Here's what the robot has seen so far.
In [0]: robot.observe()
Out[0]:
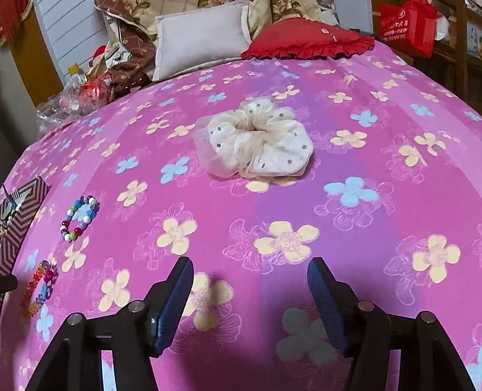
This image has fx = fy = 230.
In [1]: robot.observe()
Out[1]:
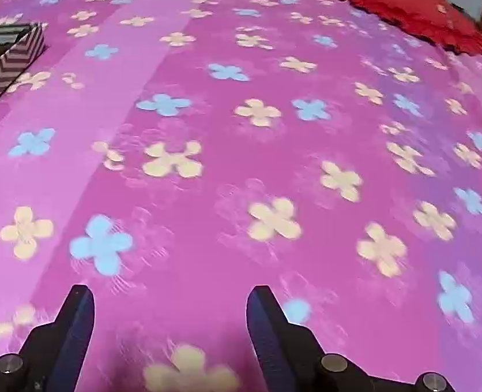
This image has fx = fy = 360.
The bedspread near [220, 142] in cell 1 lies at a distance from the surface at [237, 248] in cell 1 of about 0.100 meters.
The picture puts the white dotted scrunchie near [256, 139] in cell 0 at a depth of 0.204 meters.
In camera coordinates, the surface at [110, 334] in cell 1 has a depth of 0.167 meters.
